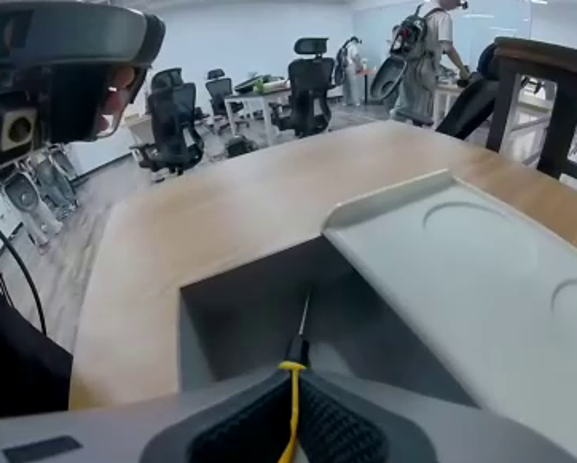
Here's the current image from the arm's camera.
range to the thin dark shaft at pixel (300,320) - 18.7 cm
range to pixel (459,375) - 8.0 cm
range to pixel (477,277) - 11.6 cm
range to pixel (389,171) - 39.9 cm
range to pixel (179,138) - 185.0 cm
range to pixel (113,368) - 17.0 cm
